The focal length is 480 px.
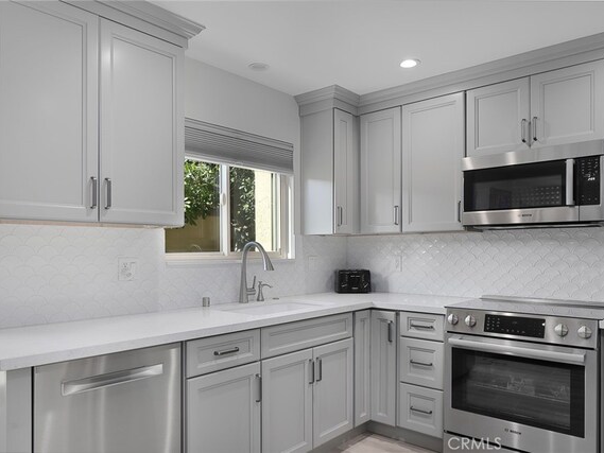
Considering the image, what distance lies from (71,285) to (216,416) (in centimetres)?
94

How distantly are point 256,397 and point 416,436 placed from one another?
129cm

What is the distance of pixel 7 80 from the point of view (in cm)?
184

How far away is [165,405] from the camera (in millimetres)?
1983

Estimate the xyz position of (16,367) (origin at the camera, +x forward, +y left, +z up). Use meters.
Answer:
(1.52, 0.91, -0.45)

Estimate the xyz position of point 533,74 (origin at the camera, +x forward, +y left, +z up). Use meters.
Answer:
(2.98, -1.41, 0.92)

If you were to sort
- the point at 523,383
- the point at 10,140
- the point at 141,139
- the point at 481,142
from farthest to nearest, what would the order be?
the point at 481,142, the point at 523,383, the point at 141,139, the point at 10,140

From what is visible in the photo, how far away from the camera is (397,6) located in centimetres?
233

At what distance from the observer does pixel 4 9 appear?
185 cm

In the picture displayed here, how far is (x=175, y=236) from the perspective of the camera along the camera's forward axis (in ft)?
9.63

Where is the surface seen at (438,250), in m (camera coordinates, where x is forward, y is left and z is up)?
(3.66, -1.03, -0.18)

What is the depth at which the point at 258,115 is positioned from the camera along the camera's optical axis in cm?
340

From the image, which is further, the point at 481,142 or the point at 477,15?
the point at 481,142

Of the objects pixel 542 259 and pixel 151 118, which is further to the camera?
pixel 542 259

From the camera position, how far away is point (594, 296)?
301 centimetres

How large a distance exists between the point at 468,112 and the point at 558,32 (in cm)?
71

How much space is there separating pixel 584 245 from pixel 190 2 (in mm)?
2681

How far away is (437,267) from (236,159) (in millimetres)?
1703

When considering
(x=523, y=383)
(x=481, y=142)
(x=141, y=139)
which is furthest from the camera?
(x=481, y=142)

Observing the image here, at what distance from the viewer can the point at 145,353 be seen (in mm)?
1913

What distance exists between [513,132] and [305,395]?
203 centimetres

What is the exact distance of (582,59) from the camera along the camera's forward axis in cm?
281

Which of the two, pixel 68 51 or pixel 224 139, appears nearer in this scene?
pixel 68 51
